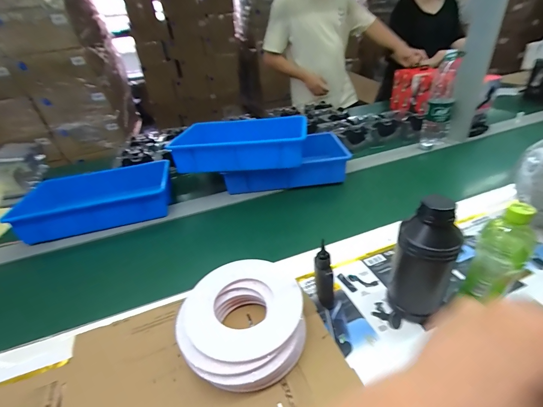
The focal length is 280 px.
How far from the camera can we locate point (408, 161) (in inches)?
40.48

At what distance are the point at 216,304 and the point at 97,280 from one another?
529 millimetres

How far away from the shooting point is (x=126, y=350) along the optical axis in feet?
1.550

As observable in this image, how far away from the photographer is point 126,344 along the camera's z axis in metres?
0.482

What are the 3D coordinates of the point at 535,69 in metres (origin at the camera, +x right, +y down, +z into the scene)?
(1.359, -0.691, 1.417)

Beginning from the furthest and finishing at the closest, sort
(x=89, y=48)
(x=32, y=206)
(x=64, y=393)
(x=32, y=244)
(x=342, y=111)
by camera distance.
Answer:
(x=89, y=48) → (x=342, y=111) → (x=32, y=206) → (x=32, y=244) → (x=64, y=393)

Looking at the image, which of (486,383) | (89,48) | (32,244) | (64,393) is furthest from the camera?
(89,48)

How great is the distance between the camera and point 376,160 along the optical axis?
101.9 centimetres

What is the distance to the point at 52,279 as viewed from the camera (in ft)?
2.521

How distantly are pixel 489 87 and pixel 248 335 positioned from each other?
1312 mm

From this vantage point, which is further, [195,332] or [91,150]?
[91,150]

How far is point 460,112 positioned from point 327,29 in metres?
0.850

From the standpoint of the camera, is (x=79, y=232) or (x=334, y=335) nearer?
(x=334, y=335)

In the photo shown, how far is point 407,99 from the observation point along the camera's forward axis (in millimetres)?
1370

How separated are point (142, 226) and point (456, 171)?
1232 millimetres

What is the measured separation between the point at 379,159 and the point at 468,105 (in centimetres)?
37.6

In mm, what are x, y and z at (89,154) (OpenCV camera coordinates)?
(-1399, -375, 2109)

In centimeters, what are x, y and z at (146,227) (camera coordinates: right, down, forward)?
(-36.9, 7.1, 81.0)

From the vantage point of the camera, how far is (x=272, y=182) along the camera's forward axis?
0.880m

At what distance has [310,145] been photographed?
41.56 inches

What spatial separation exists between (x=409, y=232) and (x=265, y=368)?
293 millimetres

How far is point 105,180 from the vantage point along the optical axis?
95.4 centimetres
